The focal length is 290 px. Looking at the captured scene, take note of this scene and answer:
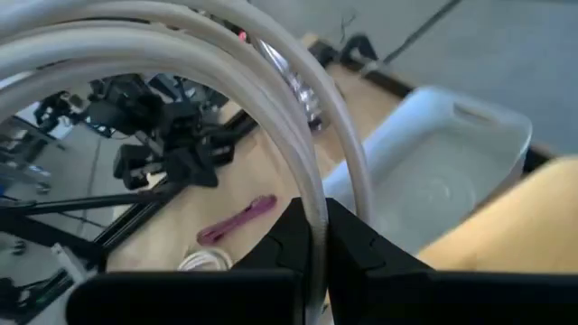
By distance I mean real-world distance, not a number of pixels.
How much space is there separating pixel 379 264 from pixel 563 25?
6.070ft

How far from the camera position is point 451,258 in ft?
0.798

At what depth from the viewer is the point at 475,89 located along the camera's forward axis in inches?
53.34

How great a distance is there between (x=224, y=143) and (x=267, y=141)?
12.4 centimetres

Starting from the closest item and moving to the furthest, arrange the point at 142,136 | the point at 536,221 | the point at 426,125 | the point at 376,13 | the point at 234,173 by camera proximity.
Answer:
the point at 536,221
the point at 426,125
the point at 142,136
the point at 234,173
the point at 376,13

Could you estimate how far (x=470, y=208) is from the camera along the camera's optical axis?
323mm

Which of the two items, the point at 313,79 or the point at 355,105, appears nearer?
the point at 313,79

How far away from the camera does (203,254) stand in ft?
1.719

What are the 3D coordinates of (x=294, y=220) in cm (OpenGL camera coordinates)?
(0.2, -1.7, -8.4)

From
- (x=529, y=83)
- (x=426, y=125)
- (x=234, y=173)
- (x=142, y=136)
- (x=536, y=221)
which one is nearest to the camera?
(x=536, y=221)

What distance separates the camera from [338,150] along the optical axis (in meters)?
0.488

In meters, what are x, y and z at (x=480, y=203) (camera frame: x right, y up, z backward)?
(0.210, -0.046, -0.317)

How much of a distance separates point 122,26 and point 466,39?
1.914 m

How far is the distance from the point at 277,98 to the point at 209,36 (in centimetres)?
2.7

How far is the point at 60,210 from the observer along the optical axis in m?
0.606

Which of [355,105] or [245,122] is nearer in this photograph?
[355,105]

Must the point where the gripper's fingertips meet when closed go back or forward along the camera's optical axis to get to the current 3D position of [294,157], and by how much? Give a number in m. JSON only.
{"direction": "back", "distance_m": 0.027}

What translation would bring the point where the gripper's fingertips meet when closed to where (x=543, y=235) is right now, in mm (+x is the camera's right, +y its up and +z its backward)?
(190, -39, -119)

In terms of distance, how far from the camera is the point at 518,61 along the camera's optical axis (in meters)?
1.317

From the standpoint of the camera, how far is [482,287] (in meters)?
0.034

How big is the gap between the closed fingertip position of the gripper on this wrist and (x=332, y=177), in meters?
0.256

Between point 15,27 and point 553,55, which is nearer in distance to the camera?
point 15,27

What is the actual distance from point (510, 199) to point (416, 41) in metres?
1.822

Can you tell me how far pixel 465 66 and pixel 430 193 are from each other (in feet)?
4.674

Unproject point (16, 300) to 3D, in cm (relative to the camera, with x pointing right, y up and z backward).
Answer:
(-66.1, -33.8, -71.1)

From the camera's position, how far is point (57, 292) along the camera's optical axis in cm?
72.4

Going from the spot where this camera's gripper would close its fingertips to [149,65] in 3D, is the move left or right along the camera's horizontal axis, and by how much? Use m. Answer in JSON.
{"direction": "left", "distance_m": 0.048}
